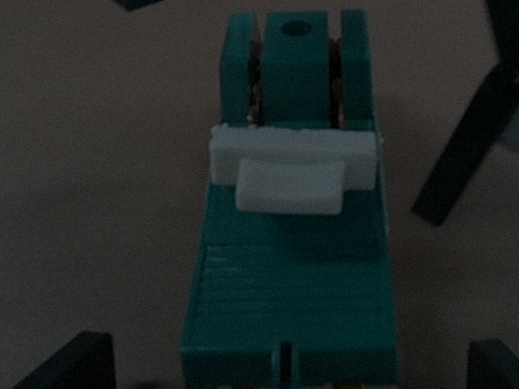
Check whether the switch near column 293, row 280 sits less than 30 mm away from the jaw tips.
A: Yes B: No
B
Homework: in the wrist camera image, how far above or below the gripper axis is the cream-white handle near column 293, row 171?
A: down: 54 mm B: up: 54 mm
B
